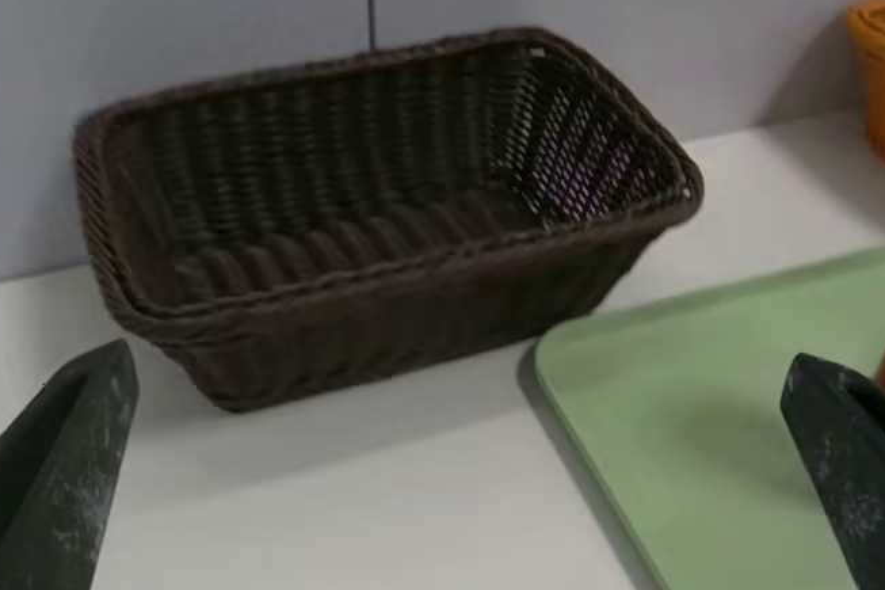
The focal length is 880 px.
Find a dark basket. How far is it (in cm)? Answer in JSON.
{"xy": [370, 210], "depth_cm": 56.6}
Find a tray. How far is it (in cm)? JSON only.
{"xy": [659, 373], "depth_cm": 47.7}
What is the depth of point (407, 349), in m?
0.461
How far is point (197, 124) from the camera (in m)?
0.505
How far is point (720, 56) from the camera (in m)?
0.599
